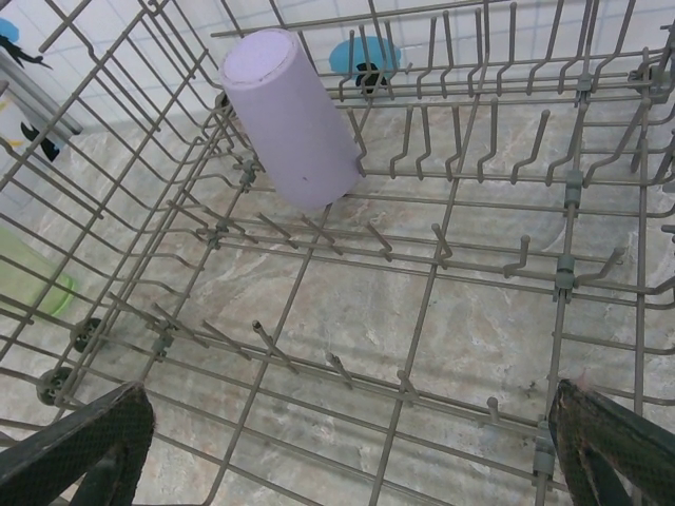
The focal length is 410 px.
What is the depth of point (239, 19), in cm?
48.8
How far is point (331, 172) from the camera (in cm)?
34.7
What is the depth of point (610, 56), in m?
0.384
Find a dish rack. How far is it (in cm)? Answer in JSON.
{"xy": [214, 247], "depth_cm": 41.1}
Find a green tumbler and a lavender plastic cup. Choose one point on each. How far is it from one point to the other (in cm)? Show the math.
Green tumbler: at (19, 285), depth ≈ 42.3 cm
Lavender plastic cup: at (306, 148), depth ≈ 31.7 cm
Offset across the image ≈ 32.7 cm
Depth offset = 42.3 - 31.7 = 10.6 cm
Total distance = √(offset across the image² + depth offset²) = √(32.7² + 10.6²) = 34.4 cm
